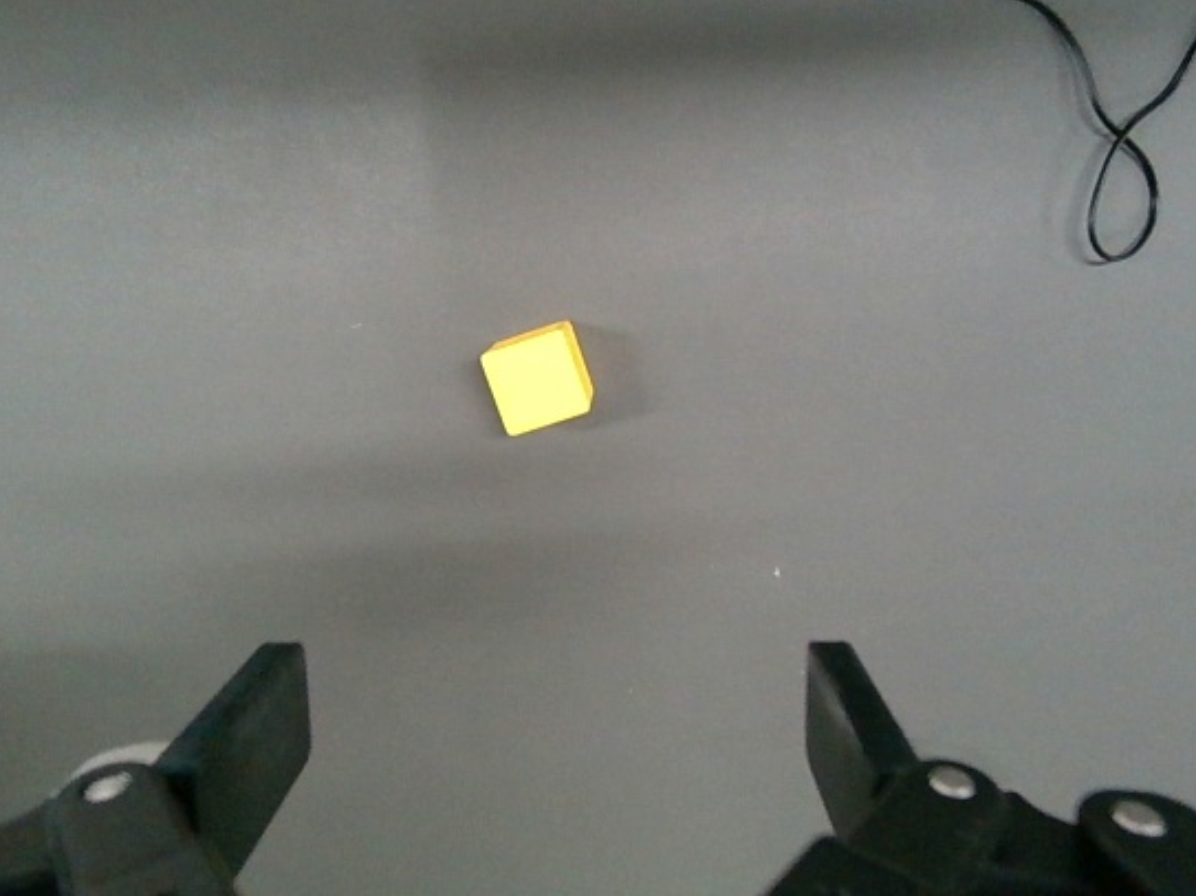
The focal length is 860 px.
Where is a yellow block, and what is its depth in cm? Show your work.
Pixel: (534, 368)
Endpoints: (494, 393), (583, 363)
Span in pixels = √((583 − 494)² + (393 − 363)²) = 94 px
Real span ≈ 5.4 cm
Depth = focal length × real span / span in pixels = 860 × 5.4 / 94 = 49.4 cm
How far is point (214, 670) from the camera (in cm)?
58.3
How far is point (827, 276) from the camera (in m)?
0.517
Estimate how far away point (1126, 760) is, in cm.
56.0
